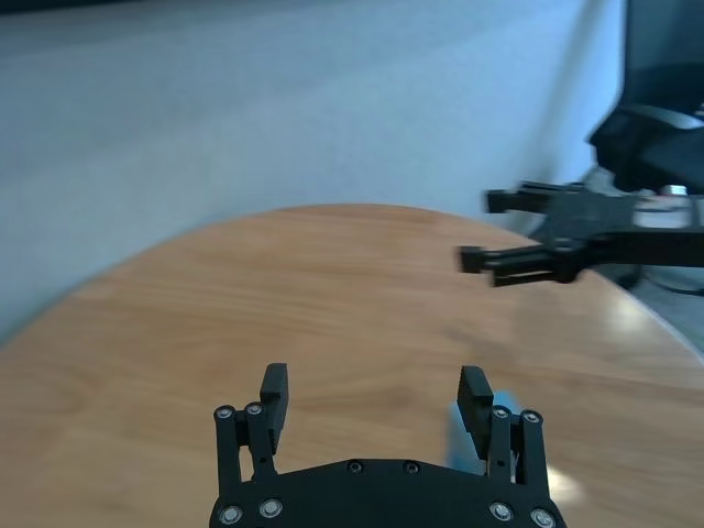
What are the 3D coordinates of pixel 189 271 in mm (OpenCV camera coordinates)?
(-164, 3, 450)

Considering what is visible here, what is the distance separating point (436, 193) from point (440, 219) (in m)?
0.484

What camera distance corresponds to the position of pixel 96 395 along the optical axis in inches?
12.99

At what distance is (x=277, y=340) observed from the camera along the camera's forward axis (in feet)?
1.218

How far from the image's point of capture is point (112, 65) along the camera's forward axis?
1.277ft

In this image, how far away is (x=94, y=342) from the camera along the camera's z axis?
0.373 m

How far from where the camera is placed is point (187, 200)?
50.3 cm

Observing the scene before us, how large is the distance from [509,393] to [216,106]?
16.47 inches

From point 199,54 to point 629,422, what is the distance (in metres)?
0.505

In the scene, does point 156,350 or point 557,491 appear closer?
point 557,491

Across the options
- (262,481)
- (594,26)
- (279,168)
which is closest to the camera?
(262,481)

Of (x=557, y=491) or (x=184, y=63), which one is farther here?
(x=184, y=63)

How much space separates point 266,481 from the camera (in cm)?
10.1

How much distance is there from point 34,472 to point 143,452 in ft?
0.225

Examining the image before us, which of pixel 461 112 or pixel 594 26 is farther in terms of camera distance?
pixel 594 26

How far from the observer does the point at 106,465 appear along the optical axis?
28.4cm

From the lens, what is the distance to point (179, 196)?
0.493 meters

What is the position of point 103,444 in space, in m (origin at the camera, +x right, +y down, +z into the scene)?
(-0.169, 0.123, 0.297)

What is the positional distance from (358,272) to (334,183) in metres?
0.289

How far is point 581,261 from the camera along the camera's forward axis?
0.264m

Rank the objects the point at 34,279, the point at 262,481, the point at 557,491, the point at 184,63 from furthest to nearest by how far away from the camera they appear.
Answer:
the point at 184,63, the point at 34,279, the point at 557,491, the point at 262,481

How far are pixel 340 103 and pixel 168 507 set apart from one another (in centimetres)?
54.6

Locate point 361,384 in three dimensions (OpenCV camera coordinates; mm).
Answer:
(11, 89, 332)
